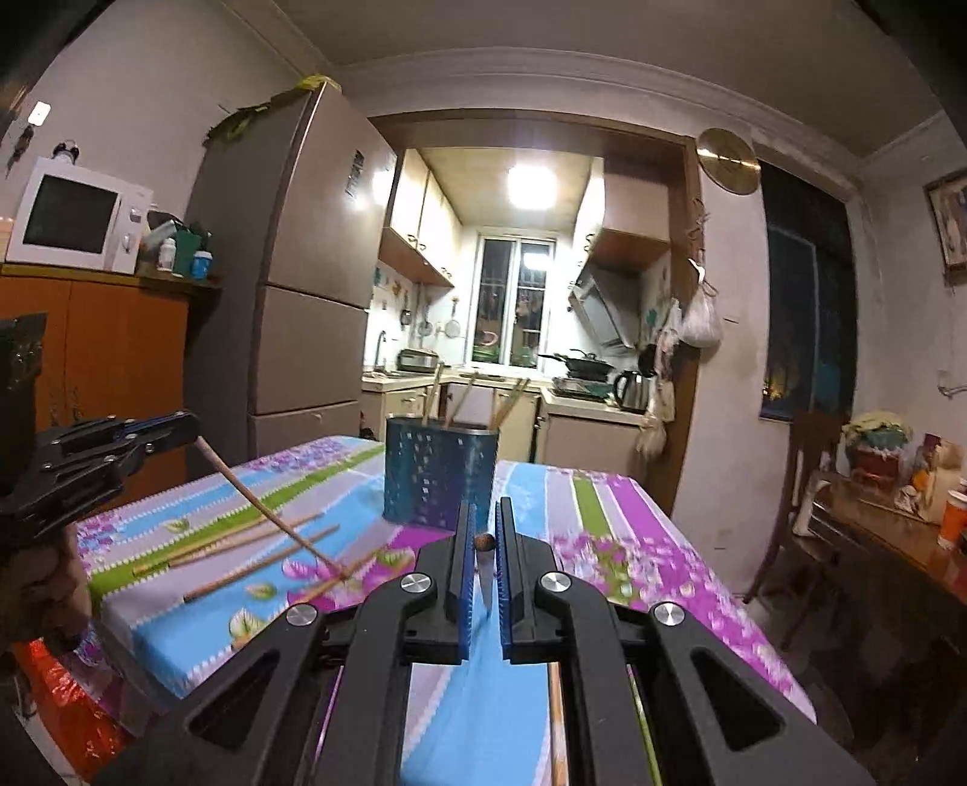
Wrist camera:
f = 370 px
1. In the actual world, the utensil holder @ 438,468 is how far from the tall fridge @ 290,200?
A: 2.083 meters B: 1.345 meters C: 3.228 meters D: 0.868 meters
D
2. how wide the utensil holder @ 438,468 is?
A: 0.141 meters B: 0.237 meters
A
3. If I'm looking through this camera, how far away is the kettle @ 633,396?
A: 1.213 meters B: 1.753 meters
B
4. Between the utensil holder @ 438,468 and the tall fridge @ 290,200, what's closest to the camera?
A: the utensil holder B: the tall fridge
A
